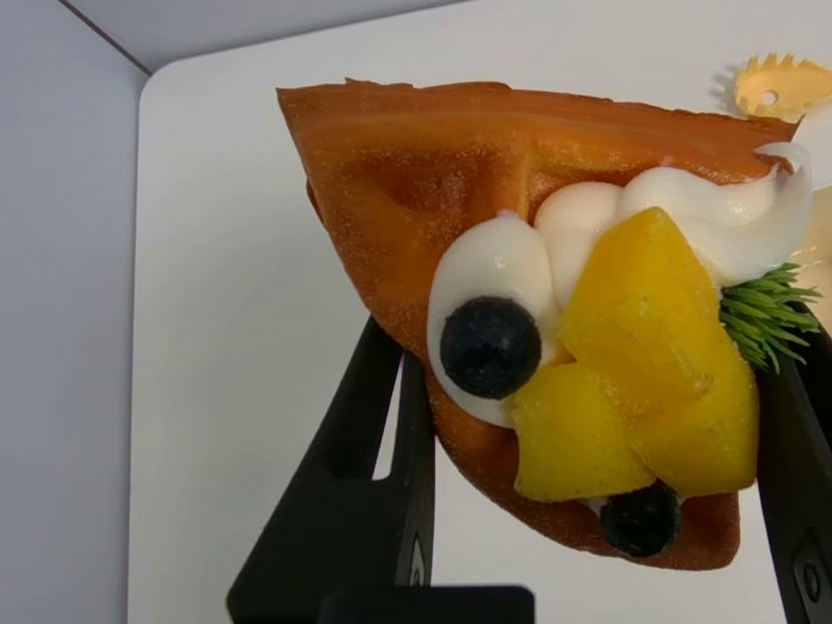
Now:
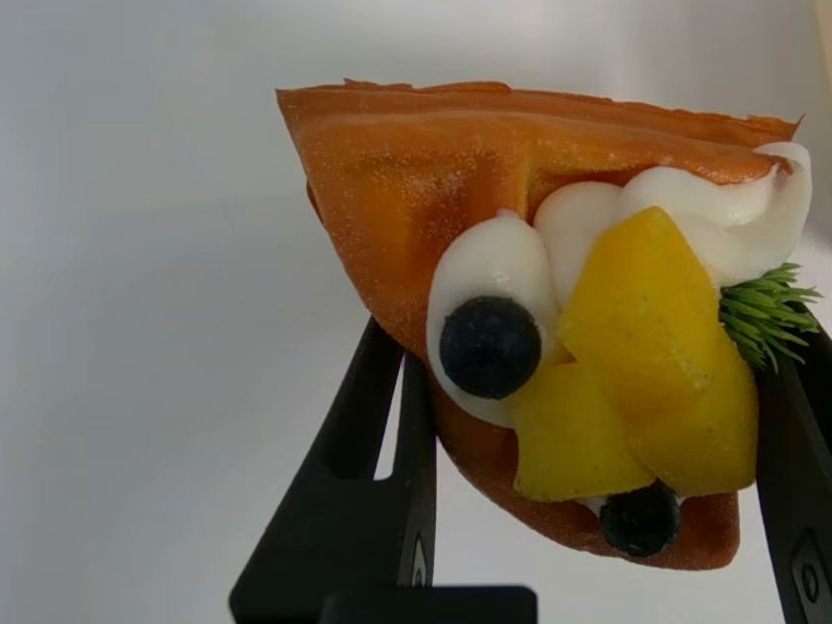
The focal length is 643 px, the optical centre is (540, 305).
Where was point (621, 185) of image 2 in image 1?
moved
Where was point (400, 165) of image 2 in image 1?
moved
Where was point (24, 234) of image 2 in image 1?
[295, 429]
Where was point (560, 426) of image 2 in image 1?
moved
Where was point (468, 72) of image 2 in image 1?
hidden
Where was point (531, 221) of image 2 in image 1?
moved
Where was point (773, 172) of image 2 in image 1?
on the gripper
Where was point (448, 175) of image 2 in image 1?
moved
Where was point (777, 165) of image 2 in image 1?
on the gripper
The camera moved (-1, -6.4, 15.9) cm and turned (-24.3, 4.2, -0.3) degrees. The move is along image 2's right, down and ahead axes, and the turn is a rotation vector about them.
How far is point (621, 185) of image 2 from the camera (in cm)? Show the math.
Match in image 1: it moved, so can't triangulate
Depth ≈ 10.0 cm
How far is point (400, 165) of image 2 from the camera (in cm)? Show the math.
Match in image 1: it moved, so can't triangulate
Depth ≈ 9.7 cm
